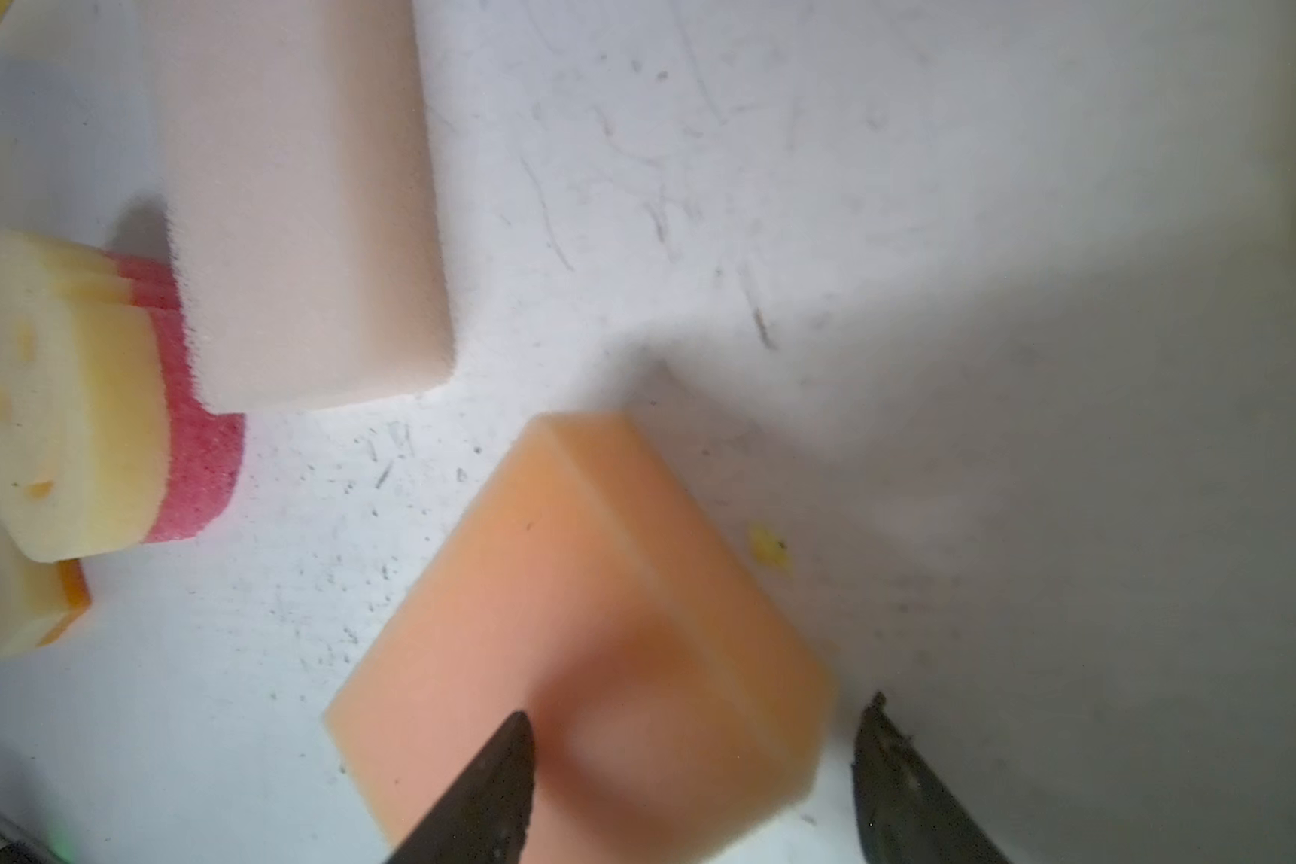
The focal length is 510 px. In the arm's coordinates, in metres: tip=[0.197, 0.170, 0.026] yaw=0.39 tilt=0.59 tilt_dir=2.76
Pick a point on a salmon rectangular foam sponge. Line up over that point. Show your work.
Salmon rectangular foam sponge: pixel (287, 86)
Where the gripper would land: (689, 734)
Error right in the image ≈ -0.094 m
Error up in the image ≈ 0.125 m
Image right, in the arm's axes = (cos(yaw), sin(yaw)) = (cos(0.39), sin(0.39)) = (0.925, 0.380)
Image up, in the arm's axes = (-sin(yaw), cos(yaw)) = (-0.380, 0.925)
Move = error right × image right + error up × image up = -0.094 × (0.925, 0.380) + 0.125 × (-0.380, 0.925) = (-0.134, 0.080) m
New position = tip + move = (0.197, 0.170) + (-0.134, 0.080) = (0.063, 0.250) m
Distance to move = √((-0.134)² + 0.080²) = 0.156 m
Lined up to begin with (within 0.02 m)? 0.156 ≥ 0.02, so no
